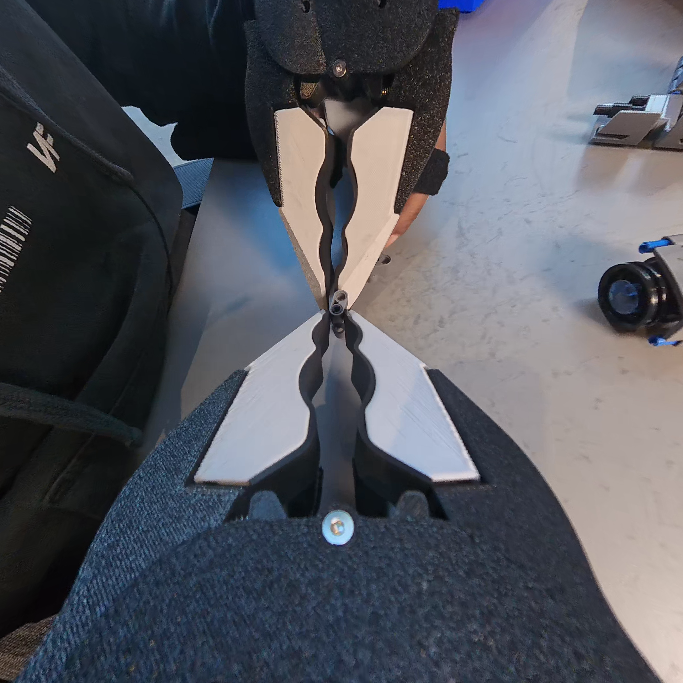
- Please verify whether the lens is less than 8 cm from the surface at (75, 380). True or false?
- False
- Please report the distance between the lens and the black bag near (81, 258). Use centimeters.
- 16.3 cm
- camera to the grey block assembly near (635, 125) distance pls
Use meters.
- 0.159 m
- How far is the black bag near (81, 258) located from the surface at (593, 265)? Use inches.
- 11.2 in
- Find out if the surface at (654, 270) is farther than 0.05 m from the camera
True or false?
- True
